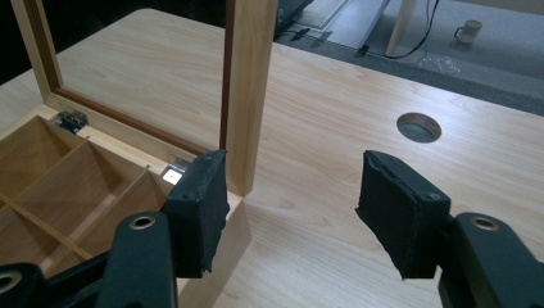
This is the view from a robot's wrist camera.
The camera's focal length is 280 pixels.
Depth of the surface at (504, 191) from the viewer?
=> 27.1 centimeters
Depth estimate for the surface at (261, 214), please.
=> 26.6 centimeters
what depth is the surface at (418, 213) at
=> 6.9 centimeters
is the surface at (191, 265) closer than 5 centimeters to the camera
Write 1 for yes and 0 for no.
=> 0
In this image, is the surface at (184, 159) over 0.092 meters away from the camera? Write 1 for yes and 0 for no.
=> 1
